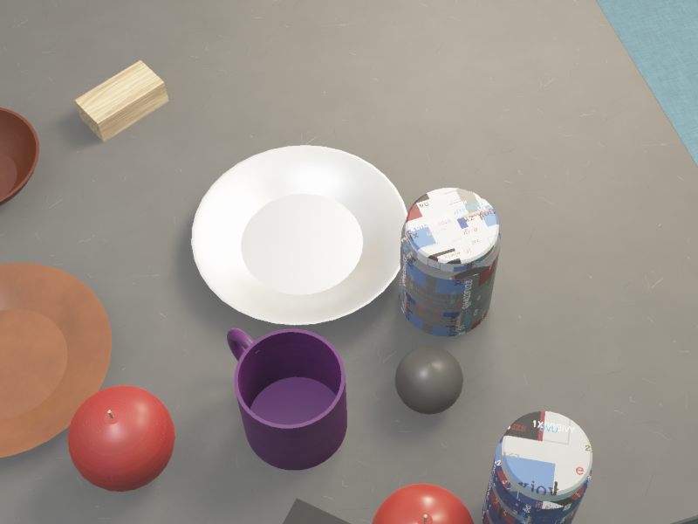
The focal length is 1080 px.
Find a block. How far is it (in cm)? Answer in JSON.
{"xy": [121, 100], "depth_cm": 107.3}
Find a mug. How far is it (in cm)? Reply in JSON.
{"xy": [290, 395], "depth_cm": 91.8}
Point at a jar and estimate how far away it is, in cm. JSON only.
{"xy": [448, 261], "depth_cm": 85.3}
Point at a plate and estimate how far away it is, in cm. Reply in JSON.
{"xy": [299, 235], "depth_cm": 100.9}
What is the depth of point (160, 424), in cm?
84.2
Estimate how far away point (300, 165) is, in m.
1.039
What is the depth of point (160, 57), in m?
1.143
